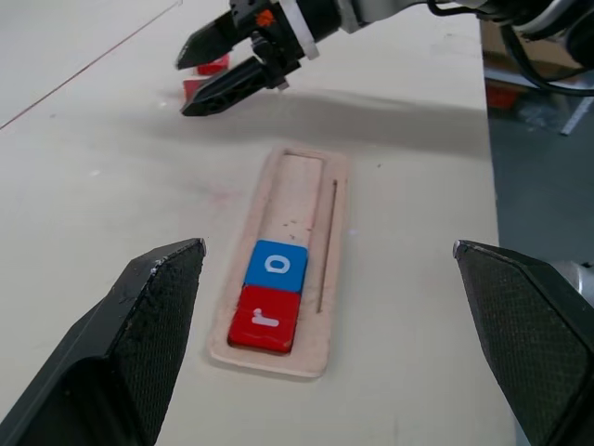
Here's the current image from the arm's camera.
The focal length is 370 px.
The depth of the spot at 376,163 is 27.7 centimetres.
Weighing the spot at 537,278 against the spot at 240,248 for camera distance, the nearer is the spot at 537,278.
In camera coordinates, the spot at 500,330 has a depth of 8.1 centimetres.
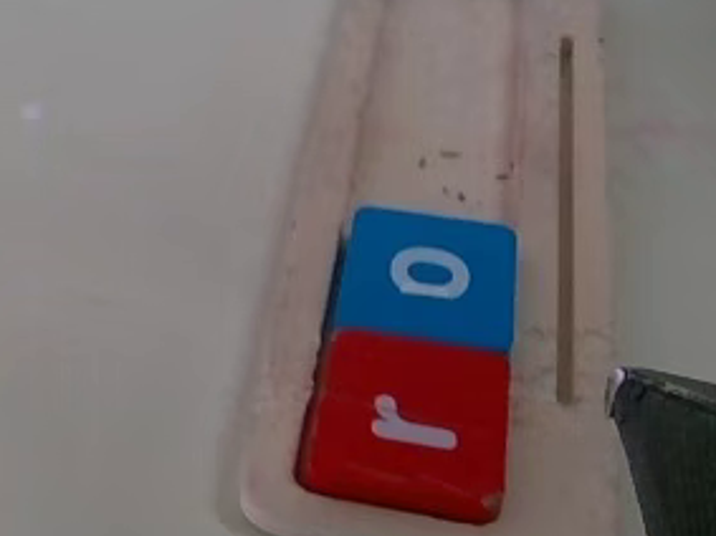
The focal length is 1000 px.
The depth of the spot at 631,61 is 23.9 centimetres.
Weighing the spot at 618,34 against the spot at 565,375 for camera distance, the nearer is the spot at 565,375.
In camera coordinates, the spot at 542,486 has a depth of 16.4 centimetres.
